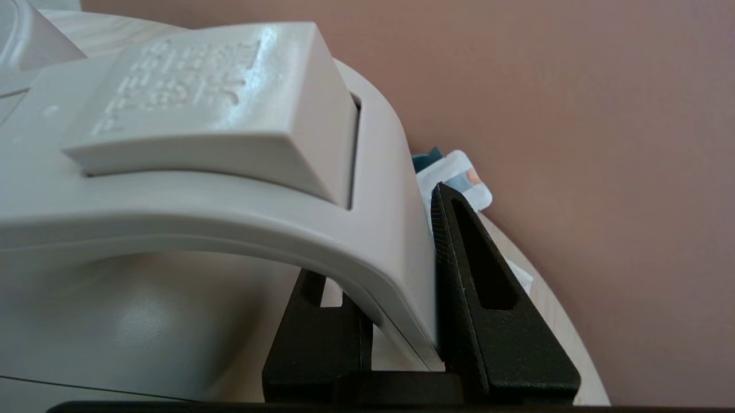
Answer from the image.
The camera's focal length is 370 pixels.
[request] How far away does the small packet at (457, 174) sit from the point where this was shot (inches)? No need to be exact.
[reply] 16 in
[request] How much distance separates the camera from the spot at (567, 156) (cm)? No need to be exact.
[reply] 35 cm
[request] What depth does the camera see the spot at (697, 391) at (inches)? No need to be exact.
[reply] 22 in
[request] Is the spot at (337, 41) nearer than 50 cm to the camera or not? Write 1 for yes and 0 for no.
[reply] 1
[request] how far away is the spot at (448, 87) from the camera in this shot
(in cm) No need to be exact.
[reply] 35 cm
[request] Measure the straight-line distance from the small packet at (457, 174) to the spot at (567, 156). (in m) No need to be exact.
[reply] 0.11 m
